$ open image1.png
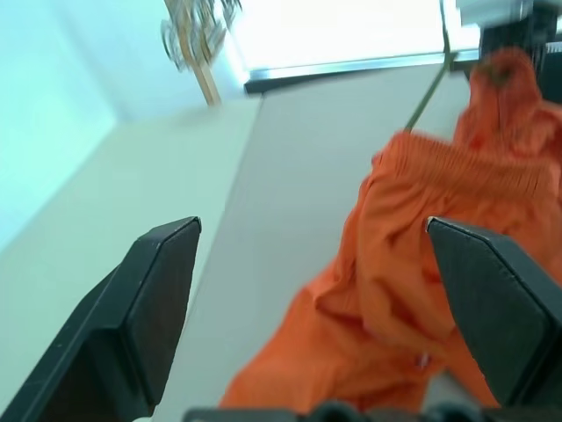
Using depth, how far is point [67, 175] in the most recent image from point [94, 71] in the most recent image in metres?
Roughly 0.287 meters
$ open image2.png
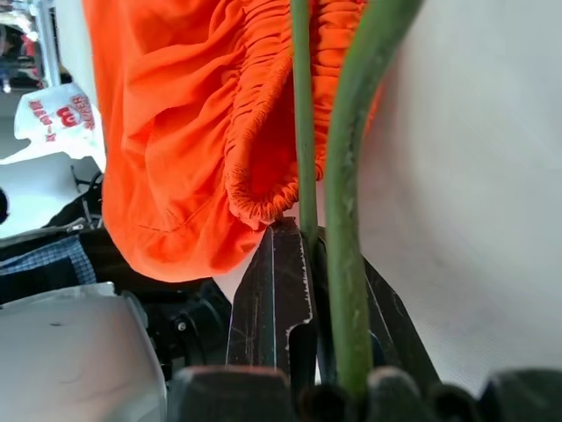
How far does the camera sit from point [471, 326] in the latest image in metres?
Roughly 0.098 meters
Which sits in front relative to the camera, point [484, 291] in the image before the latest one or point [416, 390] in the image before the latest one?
Point [484, 291] in the image before the latest one
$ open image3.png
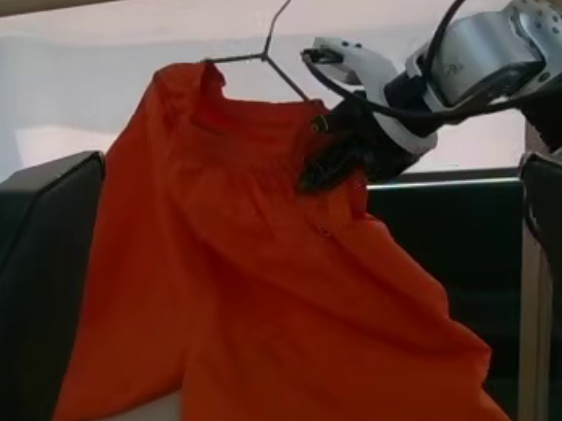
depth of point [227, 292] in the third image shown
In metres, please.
Roughly 0.543 meters
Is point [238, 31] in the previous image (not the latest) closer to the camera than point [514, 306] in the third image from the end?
No
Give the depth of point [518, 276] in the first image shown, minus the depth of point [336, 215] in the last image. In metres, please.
-0.433 meters
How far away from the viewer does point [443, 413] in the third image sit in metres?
Roughly 0.468 meters
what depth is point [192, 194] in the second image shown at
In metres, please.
Roughly 0.126 meters
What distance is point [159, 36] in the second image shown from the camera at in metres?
Roughly 0.145 meters
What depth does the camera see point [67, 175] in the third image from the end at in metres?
Roughly 0.737 meters
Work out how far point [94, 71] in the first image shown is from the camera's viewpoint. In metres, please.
Roughly 0.843 meters
